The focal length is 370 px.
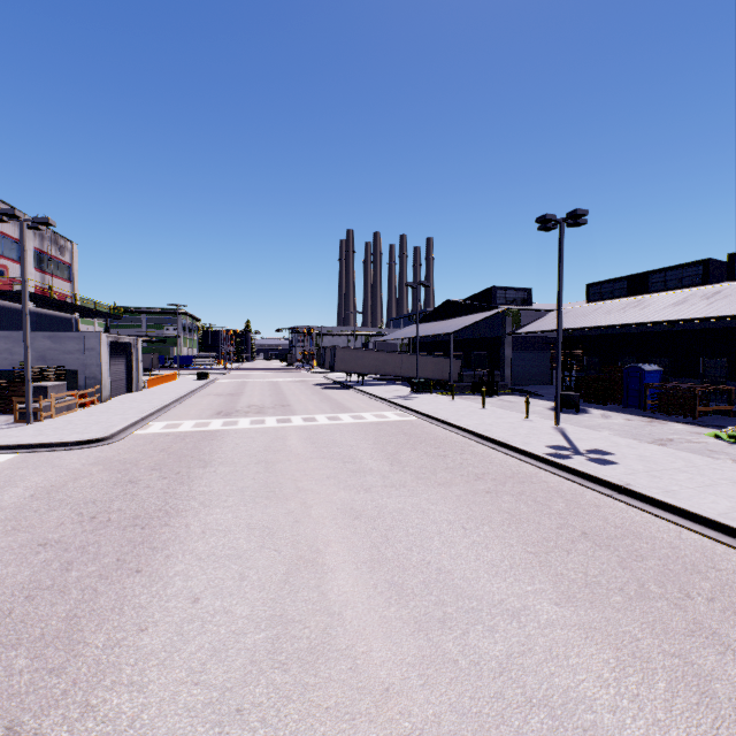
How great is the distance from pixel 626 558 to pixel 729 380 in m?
25.3

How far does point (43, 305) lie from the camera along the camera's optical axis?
32.8 metres

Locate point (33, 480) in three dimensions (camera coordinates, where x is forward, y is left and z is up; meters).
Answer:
(10.85, 9.85, -3.31)

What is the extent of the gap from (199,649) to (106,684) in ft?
3.17

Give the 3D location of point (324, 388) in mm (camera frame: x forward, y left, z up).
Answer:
(39688, 4651, -2170)

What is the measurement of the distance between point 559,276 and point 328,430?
523 inches

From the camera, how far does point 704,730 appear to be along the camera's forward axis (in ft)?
12.0

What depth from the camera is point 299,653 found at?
4602 millimetres

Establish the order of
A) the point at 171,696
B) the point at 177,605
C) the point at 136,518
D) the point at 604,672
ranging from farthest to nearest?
the point at 136,518 > the point at 177,605 > the point at 604,672 > the point at 171,696

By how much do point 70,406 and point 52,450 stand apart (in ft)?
31.7

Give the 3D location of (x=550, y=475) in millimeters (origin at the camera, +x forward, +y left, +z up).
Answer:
(11352, -5623, -3317)

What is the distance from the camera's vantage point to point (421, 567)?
646 cm

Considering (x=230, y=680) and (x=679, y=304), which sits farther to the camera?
(x=679, y=304)

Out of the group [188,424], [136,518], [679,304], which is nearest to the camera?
[136,518]

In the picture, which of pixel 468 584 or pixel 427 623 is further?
pixel 468 584

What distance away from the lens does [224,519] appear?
832 centimetres

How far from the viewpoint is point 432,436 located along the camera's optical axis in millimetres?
16672

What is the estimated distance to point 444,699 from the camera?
3.99 m

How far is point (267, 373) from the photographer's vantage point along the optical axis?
69125 millimetres

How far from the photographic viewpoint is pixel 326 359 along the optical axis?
44.5 meters

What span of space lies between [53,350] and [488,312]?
36150mm

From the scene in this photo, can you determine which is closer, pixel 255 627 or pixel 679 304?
pixel 255 627

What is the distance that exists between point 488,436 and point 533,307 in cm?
2762
